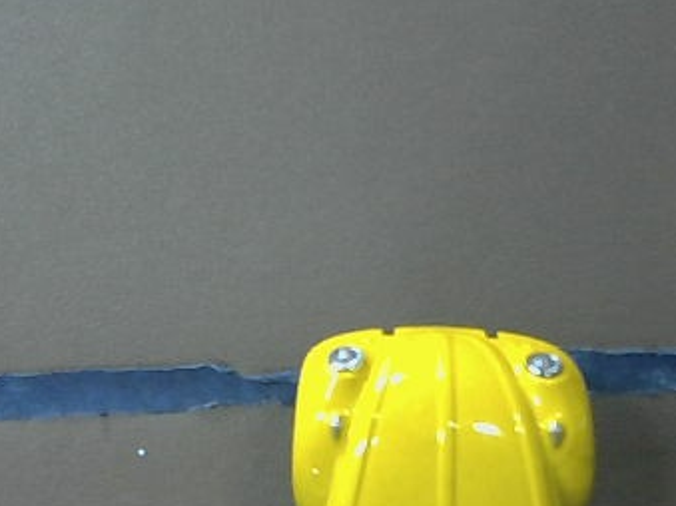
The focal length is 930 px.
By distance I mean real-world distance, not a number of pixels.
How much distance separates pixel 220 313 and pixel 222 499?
37 millimetres

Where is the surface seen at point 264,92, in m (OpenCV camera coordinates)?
(-0.015, -0.032, 0.187)

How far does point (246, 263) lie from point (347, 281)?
0.068 feet

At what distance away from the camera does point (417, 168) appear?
185mm

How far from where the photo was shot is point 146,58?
7.44 inches

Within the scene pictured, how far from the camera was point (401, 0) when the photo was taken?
185 mm

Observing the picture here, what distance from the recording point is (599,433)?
181mm

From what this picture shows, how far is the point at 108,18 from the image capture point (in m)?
0.190

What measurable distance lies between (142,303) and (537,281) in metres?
0.079

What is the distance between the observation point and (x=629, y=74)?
0.182m

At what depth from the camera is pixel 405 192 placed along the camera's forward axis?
0.185m

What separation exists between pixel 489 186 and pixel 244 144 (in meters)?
0.050

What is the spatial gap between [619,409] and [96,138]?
11.7cm

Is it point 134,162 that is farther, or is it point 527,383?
point 134,162

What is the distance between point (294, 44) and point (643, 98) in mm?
71

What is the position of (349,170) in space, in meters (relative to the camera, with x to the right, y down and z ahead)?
(0.002, -0.017, 0.186)

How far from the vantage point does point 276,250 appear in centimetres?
18.6

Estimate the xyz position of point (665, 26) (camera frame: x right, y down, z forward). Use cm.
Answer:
(6.5, -4.5, 18.2)

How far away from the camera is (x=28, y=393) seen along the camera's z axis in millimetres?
190
